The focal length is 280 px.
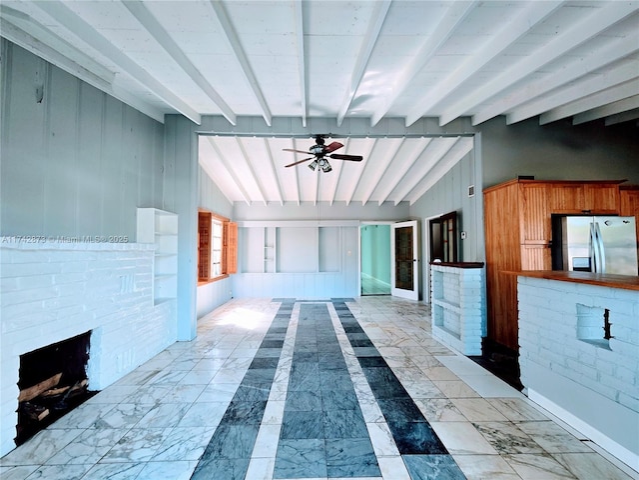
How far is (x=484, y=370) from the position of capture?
3123mm

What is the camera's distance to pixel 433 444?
6.23 feet

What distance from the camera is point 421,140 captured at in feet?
15.4

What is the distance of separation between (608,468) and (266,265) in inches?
279

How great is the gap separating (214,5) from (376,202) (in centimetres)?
642

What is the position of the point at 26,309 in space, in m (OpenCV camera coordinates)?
(-2.13, 0.50, 2.01)

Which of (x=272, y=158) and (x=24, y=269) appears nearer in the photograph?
(x=24, y=269)

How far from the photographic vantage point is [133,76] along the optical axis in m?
2.77

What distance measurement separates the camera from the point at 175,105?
346 centimetres

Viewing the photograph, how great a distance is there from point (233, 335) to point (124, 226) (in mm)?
2218

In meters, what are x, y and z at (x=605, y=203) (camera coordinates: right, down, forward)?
(3.67, -0.47, 3.54)

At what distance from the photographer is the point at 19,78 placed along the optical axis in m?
2.04

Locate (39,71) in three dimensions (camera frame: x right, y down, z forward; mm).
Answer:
(-2221, -1334, 2189)

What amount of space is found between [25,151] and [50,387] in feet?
6.37

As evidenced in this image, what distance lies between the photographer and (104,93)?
115 inches

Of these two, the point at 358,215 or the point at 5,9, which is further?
the point at 358,215

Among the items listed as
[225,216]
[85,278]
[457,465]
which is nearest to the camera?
[457,465]

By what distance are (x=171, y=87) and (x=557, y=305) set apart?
447 cm

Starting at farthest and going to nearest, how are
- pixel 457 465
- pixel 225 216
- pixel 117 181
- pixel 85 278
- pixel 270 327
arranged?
1. pixel 225 216
2. pixel 270 327
3. pixel 117 181
4. pixel 85 278
5. pixel 457 465

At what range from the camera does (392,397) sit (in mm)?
2516

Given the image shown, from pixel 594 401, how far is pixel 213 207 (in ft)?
20.8

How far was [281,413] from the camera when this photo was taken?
227 cm

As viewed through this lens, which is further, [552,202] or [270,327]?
[270,327]
